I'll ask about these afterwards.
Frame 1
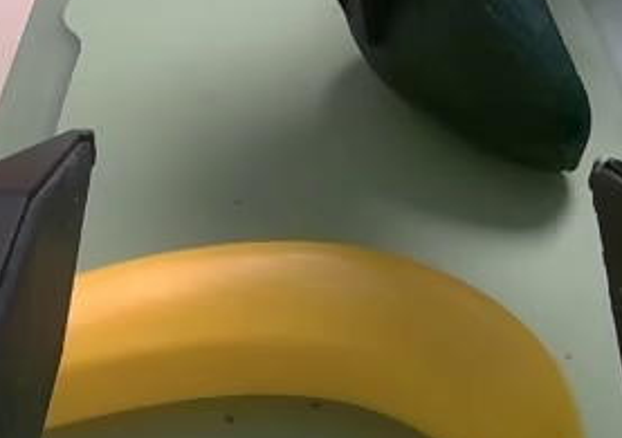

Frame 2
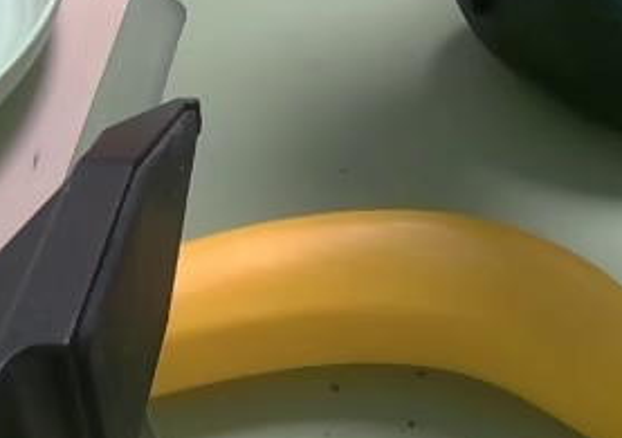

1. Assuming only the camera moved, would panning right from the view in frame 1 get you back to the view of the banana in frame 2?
no
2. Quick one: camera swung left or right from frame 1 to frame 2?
left
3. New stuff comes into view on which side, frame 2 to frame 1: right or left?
right
